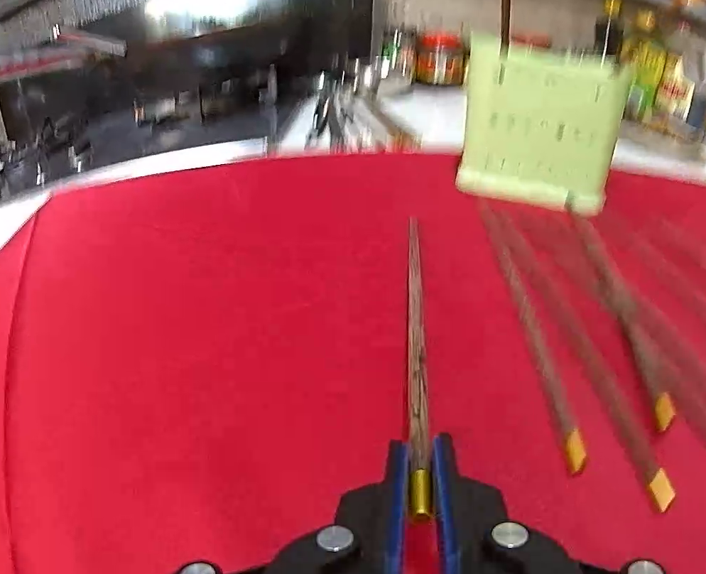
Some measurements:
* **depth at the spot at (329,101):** 677 mm
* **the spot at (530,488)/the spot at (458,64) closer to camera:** The spot at (530,488)
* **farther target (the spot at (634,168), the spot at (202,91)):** The spot at (202,91)
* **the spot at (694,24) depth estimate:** 611 mm
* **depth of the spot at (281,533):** 151 mm
